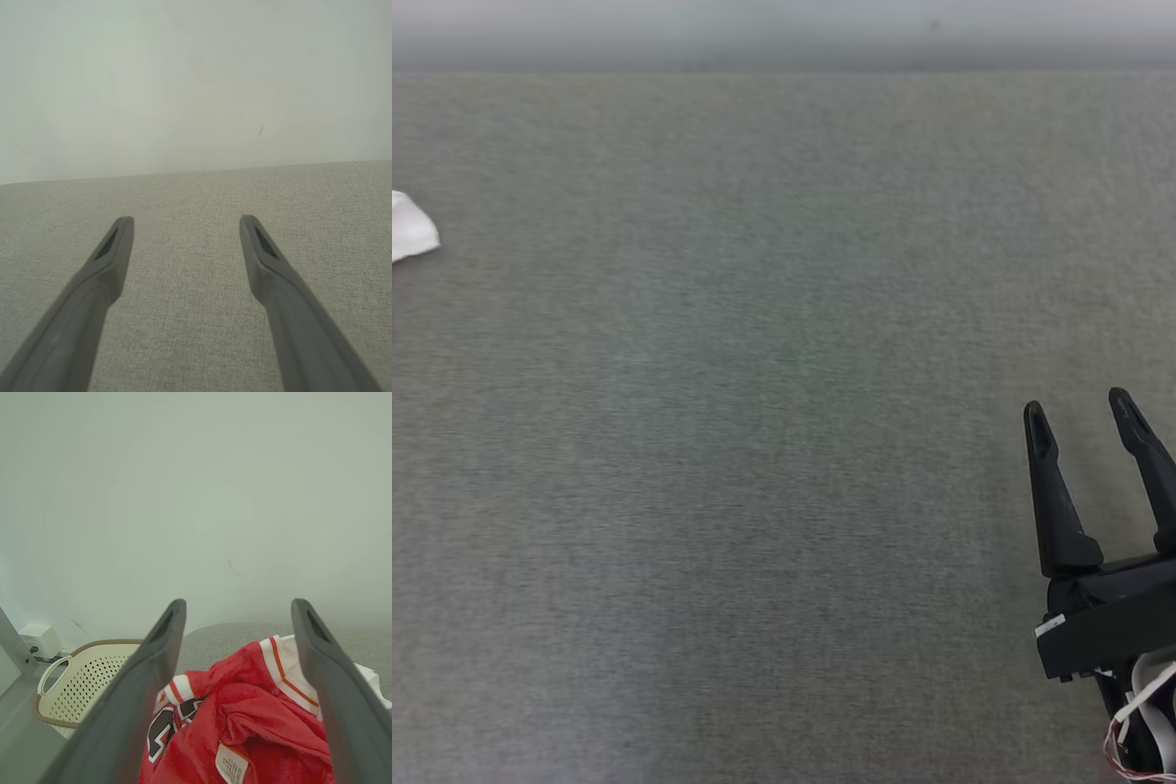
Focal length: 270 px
distance from camera to the surface at (385, 420)?
309 millimeters

What distance separates the surface at (91, 533) from the camera?
557 millimeters

distance camera the surface at (14, 736)
709 millimeters

Of the surface at (332, 504) and the cream basket at (88, 674), which sits deeper in the scene?
the cream basket at (88, 674)

distance from camera to the surface at (97, 460)?
475 millimeters

